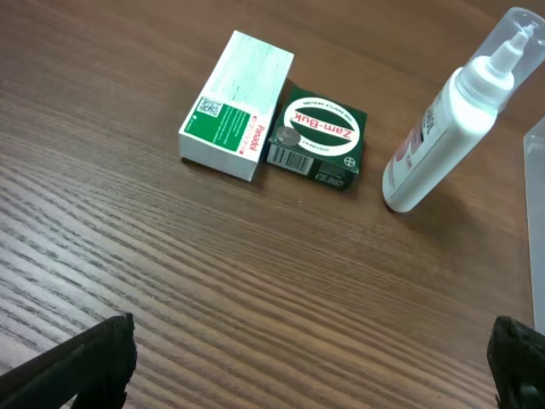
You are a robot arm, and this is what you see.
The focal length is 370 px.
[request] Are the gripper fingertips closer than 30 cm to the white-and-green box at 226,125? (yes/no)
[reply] yes
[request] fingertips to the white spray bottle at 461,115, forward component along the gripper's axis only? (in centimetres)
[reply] 13.0
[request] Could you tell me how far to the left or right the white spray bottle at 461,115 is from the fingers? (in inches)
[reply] right 3.2
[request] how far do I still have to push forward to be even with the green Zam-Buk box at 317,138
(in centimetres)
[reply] 18.0
